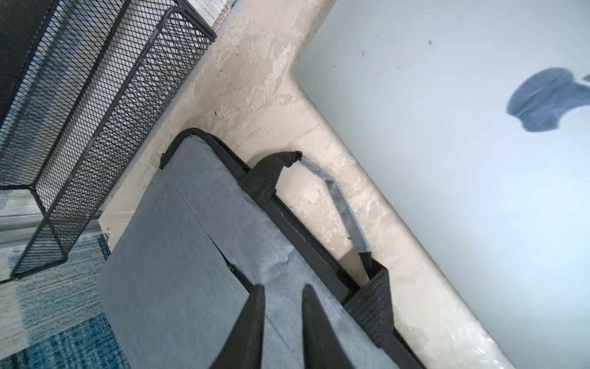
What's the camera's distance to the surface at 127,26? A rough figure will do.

Approximately 22cm.

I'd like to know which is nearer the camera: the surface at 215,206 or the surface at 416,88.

The surface at 416,88.

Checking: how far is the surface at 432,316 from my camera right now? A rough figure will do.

Approximately 17cm.

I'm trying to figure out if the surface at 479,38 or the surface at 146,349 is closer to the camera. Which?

The surface at 479,38.

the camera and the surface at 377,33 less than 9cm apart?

No.

